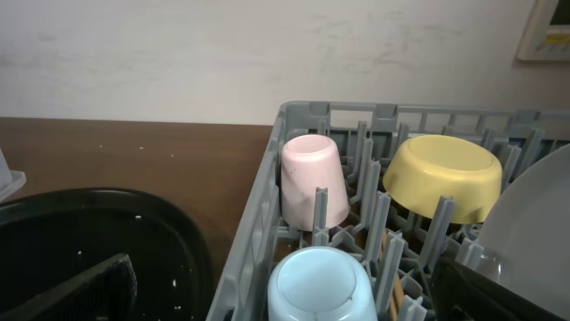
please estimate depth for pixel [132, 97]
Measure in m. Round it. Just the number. 0.64
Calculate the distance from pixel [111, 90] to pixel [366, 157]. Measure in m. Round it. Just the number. 0.55
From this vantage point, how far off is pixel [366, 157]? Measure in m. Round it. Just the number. 0.36
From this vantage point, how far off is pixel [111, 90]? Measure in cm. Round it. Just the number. 63
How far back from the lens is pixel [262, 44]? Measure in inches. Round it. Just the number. 22
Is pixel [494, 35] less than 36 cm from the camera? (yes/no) No
